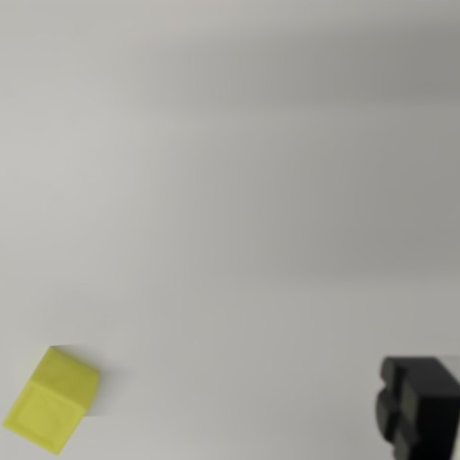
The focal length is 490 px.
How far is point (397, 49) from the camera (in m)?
0.380
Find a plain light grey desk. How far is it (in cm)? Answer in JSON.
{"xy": [190, 195], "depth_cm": 41.7}
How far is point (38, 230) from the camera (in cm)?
43.0
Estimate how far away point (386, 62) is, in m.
0.383
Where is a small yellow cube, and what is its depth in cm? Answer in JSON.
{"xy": [53, 401], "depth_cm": 41.2}
